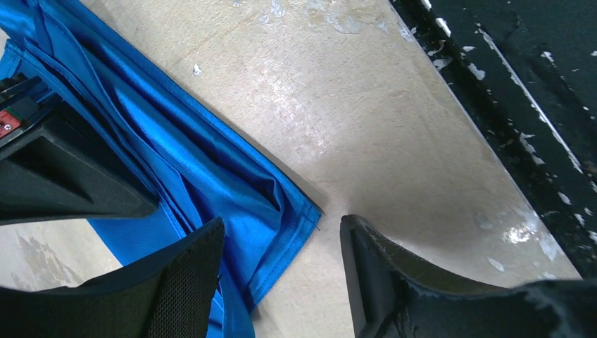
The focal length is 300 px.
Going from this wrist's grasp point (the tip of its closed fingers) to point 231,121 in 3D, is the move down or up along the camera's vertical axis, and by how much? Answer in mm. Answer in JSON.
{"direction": "up", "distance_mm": 53}

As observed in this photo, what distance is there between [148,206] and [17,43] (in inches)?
5.33

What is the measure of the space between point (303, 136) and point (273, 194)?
0.119 ft

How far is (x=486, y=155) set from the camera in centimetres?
12.0

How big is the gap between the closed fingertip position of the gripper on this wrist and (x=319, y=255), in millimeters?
35

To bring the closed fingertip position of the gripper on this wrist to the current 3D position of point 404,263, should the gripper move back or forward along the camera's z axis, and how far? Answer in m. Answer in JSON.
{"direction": "back", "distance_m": 0.056}

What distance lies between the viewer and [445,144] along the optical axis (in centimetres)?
12.6

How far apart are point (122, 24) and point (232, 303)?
0.187m

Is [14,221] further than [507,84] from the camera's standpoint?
Yes

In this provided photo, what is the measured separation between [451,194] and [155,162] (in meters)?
0.170

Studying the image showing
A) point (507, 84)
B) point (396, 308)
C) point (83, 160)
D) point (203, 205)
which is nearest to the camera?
point (396, 308)

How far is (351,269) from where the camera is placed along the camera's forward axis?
0.143m

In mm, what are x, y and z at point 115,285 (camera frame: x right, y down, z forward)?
(-44, 26, 69)

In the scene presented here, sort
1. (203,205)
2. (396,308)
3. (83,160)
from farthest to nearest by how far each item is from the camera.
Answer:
(203,205), (83,160), (396,308)

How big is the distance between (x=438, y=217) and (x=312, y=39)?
98 millimetres

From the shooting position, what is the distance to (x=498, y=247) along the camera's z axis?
12.8 centimetres

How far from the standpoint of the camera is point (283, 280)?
0.609 feet

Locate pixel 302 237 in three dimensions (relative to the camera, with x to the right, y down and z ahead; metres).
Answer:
(0.000, 0.036, 0.168)

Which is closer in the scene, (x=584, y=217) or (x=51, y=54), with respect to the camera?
(x=584, y=217)

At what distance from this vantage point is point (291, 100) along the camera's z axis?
0.150m

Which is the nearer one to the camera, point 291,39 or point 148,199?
point 291,39

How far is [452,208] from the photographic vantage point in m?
0.132

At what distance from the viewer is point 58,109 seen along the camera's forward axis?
16.1 centimetres

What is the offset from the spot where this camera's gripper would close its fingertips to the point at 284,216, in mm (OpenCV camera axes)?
(-3, 0, 20)

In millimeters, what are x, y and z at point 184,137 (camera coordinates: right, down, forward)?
(-69, -20, 176)

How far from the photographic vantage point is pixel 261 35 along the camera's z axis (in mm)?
147

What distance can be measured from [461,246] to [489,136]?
5.0cm
